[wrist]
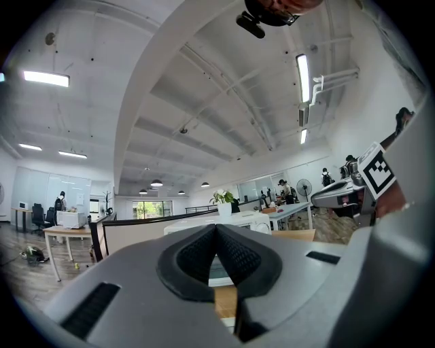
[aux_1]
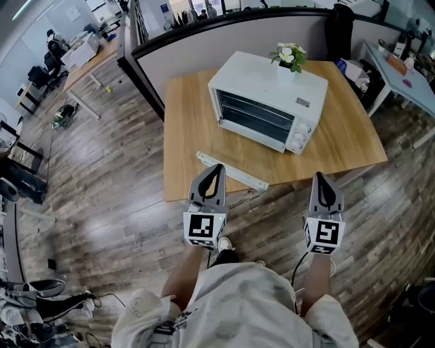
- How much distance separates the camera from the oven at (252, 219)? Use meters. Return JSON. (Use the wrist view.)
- {"result_m": 0.35}
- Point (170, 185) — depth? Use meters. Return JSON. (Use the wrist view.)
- {"result_m": 5.90}
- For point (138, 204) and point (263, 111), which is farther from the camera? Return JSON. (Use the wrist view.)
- {"result": "point (138, 204)"}
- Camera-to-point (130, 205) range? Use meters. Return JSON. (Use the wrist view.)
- {"result_m": 4.66}
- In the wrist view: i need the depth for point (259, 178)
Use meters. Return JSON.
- {"result_m": 5.52}
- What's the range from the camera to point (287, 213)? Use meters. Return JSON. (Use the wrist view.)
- {"result_m": 1.42}
